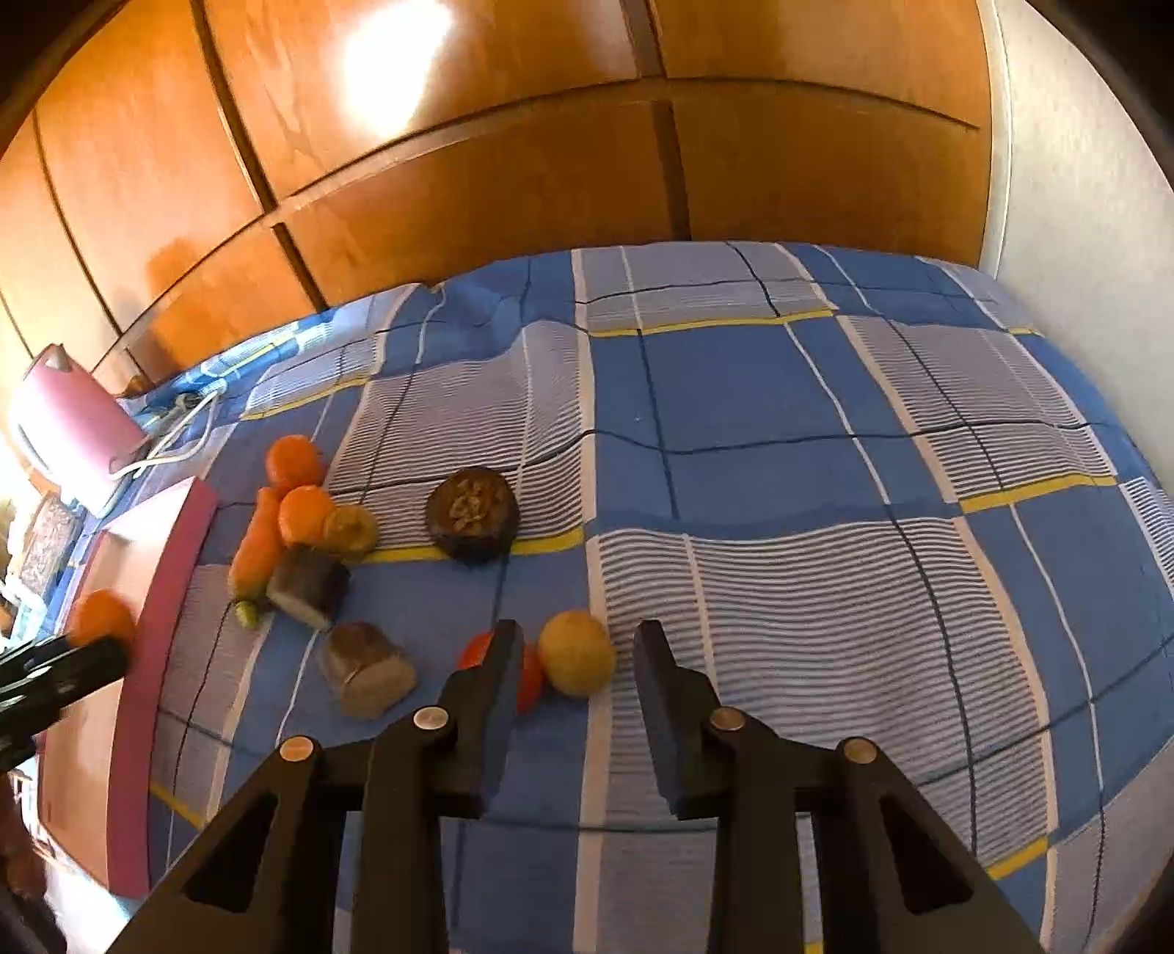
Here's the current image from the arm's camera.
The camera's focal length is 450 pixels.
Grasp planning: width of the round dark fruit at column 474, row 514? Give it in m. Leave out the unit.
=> 0.040
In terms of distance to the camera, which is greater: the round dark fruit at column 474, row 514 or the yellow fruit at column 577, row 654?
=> round dark fruit
